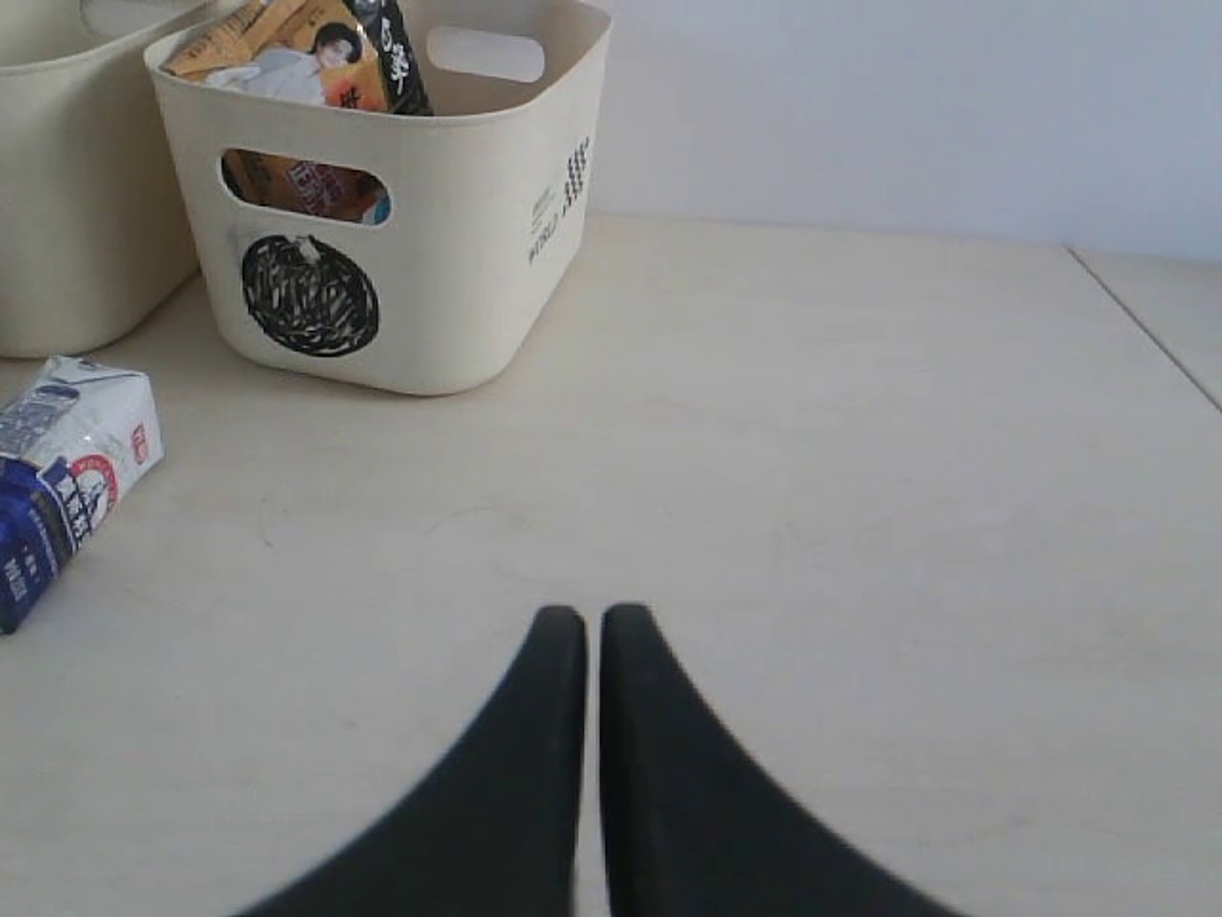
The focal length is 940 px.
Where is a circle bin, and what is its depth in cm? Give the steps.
Pixel: (96, 234)
Opposite edges: (110, 37), (110, 341)
Size in pixels = 341 − 37 = 304 px
True size ≈ 14.3 cm
Distance from the camera = focal length × true size / size in pixels = 940 × 14.3 / 304 = 44.2 cm
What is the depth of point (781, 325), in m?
0.554
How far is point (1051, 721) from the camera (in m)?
0.333
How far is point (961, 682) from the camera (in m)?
0.345
